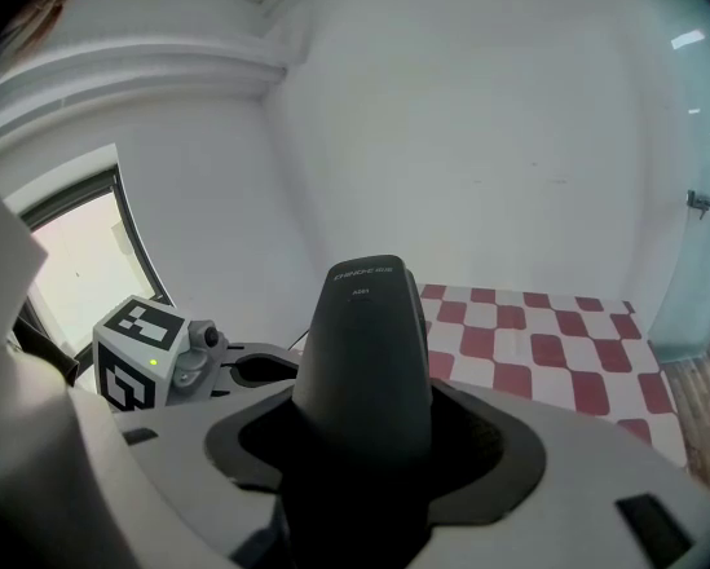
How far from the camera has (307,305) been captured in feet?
5.382

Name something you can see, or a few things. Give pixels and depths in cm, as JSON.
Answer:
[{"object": "smooth black telephone", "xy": [365, 366], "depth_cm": 8.0}]

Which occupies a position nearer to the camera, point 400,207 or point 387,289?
point 387,289

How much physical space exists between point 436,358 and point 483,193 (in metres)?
0.838

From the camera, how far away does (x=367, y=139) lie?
0.901 metres

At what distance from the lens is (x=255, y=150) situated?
1.133m

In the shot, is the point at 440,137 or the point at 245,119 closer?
the point at 440,137

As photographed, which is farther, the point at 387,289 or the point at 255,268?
the point at 255,268

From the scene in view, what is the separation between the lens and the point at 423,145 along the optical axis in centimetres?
78.8

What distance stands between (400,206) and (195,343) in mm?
1072

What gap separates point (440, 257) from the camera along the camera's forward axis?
104.6cm

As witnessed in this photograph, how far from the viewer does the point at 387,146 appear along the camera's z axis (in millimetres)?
876

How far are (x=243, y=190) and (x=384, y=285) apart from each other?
55.29 inches

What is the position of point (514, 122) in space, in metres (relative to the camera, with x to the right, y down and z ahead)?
(0.660, -0.691, 0.525)

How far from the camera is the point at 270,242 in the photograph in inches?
52.25

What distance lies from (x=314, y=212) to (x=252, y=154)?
60.6 cm

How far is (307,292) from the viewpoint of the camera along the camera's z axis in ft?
5.347

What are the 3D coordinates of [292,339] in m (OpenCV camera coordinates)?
(-0.506, 0.446, 1.536)
